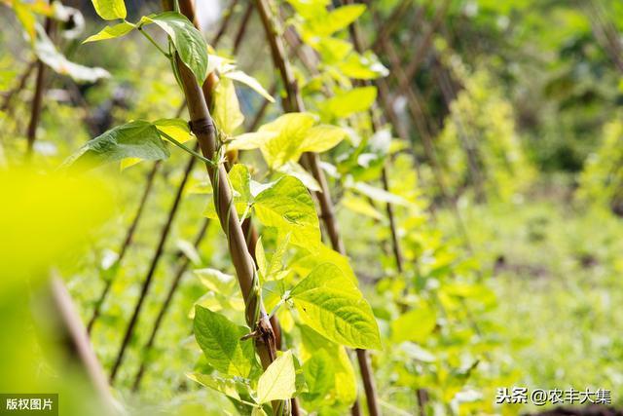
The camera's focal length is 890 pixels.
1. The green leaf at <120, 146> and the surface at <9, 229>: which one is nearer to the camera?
surface at <9, 229>
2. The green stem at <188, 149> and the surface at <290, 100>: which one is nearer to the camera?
green stem at <188, 149>
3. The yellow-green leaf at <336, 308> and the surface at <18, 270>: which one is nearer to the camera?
surface at <18, 270>
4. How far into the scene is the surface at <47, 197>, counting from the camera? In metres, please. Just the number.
0.460
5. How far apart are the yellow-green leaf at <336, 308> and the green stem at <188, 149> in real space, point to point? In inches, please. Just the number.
8.4
